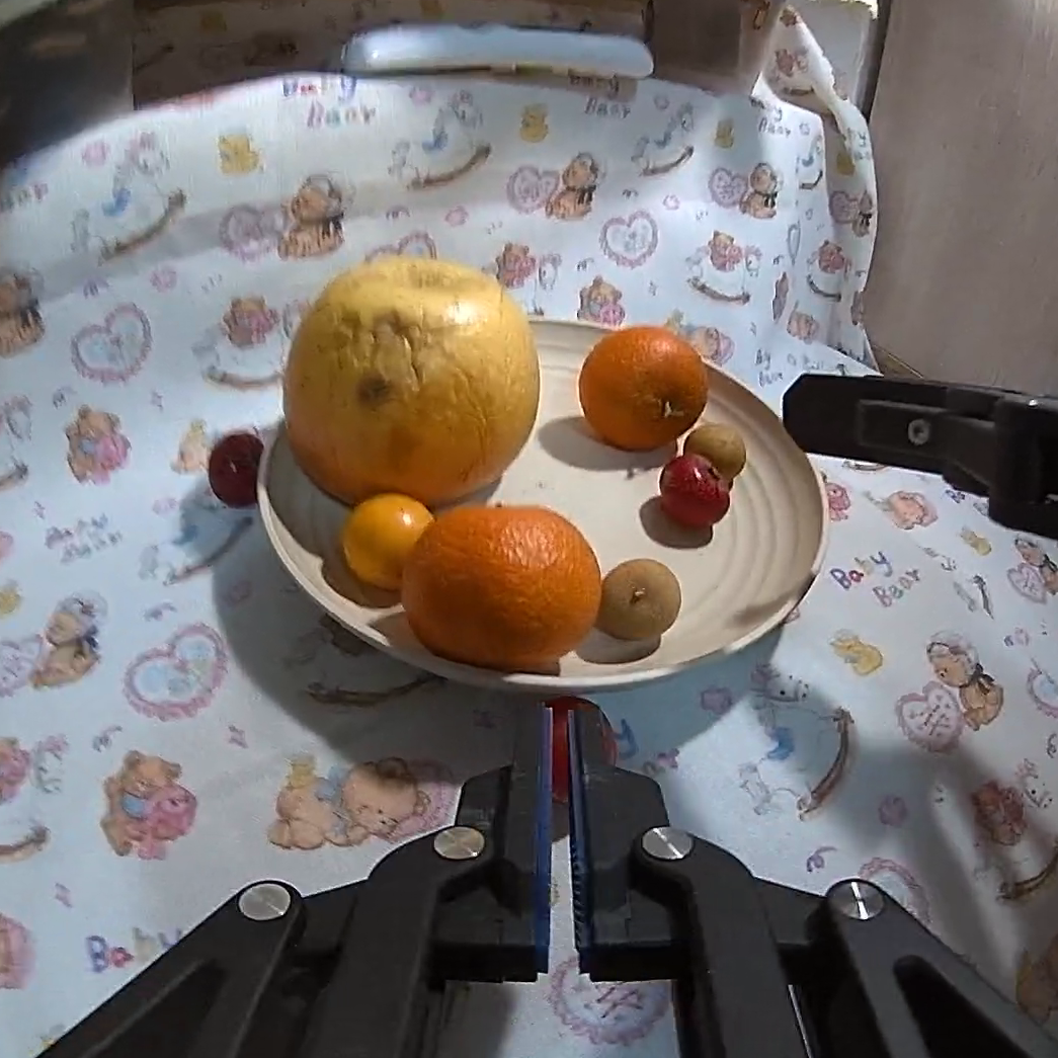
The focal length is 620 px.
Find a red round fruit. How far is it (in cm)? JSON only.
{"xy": [695, 493], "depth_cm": 20.4}
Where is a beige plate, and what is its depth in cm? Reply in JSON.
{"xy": [745, 580], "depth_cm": 20.0}
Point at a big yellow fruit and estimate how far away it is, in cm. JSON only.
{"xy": [413, 365], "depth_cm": 16.5}
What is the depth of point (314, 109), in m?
0.182
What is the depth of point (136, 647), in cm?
16.8
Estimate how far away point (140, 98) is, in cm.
18.5
